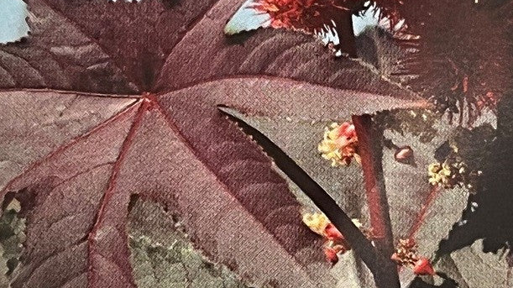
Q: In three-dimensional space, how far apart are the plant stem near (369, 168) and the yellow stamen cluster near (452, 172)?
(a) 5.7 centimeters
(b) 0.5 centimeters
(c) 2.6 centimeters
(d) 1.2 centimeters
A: c
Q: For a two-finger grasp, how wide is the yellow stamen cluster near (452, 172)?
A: 1.2 centimeters.
